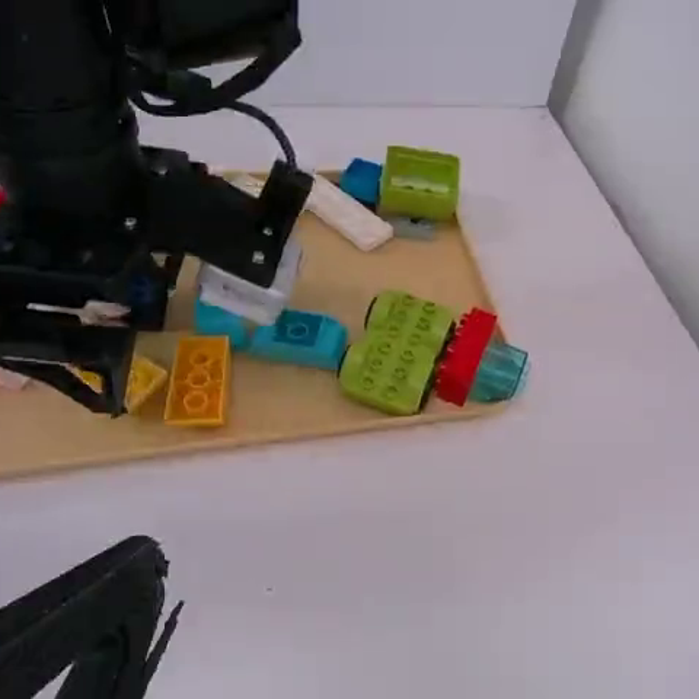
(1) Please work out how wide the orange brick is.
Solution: I'd estimate 3.6 cm.
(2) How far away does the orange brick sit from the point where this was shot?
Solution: Somewhere near 35.8 cm.
